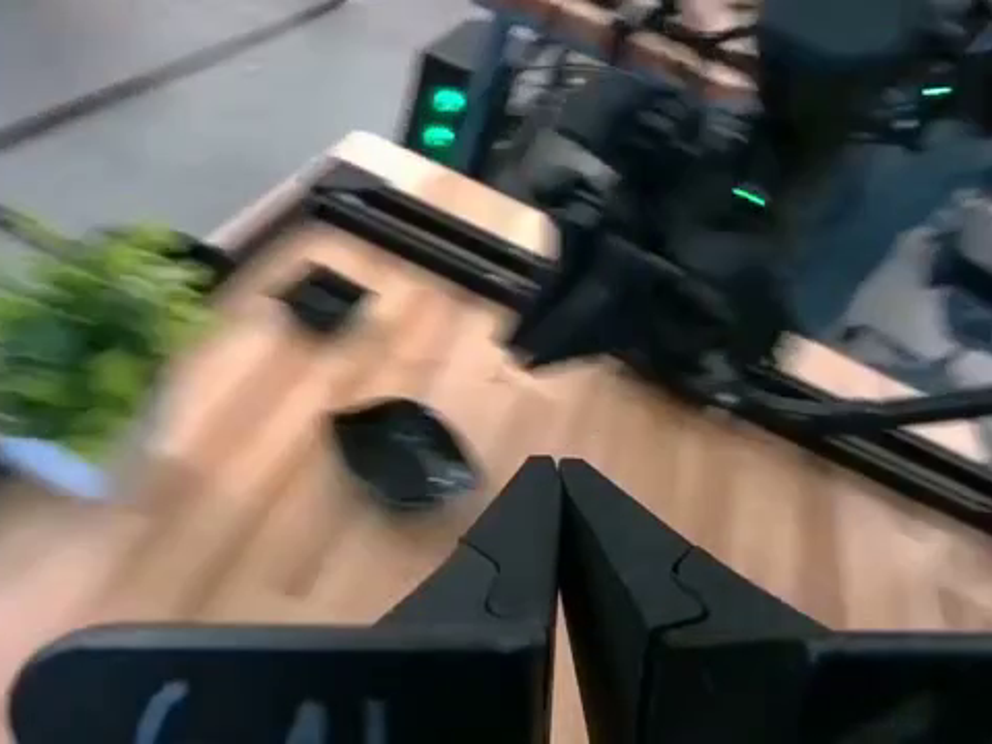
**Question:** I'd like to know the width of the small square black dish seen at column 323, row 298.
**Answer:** Approximately 5.3 centimetres

